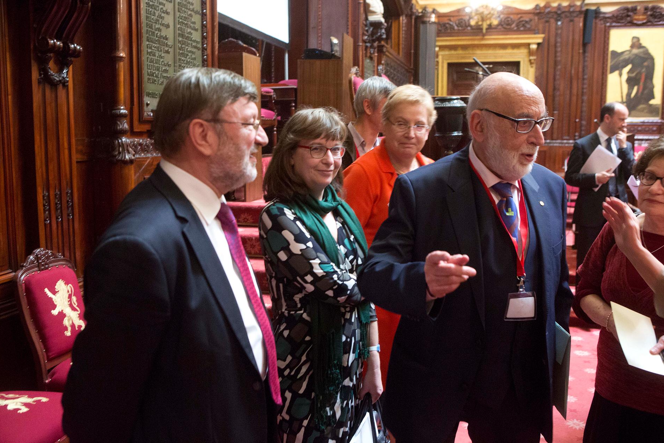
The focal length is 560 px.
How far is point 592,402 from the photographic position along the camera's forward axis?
1.97m

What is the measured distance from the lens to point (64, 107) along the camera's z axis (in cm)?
275

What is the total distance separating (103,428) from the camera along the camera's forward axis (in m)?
1.07

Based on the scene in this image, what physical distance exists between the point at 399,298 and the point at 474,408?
52 cm

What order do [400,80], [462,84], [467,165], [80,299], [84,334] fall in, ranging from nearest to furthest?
[84,334]
[467,165]
[80,299]
[400,80]
[462,84]

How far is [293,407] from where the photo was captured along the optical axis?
1.86 metres

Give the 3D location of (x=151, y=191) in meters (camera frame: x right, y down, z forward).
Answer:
(-0.38, -0.06, 1.19)

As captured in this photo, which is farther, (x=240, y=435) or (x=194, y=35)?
(x=194, y=35)

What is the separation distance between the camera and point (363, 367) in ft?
6.97

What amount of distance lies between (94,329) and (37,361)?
5.25 feet

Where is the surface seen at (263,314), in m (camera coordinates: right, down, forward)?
(-0.16, 0.21, 1.30)

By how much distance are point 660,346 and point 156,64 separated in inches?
121

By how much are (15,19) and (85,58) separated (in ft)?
1.84

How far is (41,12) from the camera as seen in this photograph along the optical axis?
2544 mm

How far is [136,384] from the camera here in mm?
1077

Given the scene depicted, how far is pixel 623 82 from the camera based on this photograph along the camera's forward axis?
11.8 m

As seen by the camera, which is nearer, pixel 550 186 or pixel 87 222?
pixel 550 186

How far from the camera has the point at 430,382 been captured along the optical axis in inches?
62.8

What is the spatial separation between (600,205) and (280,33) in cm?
441

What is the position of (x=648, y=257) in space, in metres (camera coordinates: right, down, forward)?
(0.93, 0.11, 1.67)

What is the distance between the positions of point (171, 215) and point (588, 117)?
12504 mm

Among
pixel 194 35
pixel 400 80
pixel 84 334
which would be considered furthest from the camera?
pixel 400 80

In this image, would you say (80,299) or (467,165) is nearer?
(467,165)
